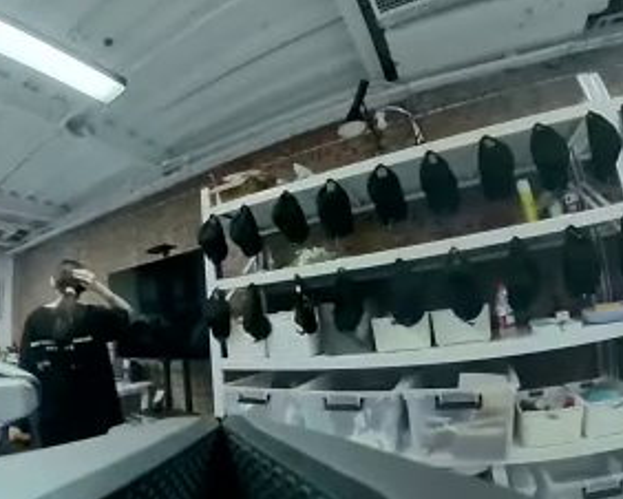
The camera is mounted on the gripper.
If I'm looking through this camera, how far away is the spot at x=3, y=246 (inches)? 142.4 inches
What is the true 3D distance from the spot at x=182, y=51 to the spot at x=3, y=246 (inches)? 173.0 inches
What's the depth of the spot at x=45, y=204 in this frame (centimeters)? 331.4 centimeters
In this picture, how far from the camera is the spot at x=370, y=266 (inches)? 56.4 inches
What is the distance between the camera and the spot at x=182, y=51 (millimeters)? 1777 millimeters
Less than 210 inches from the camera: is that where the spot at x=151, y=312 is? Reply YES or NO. YES
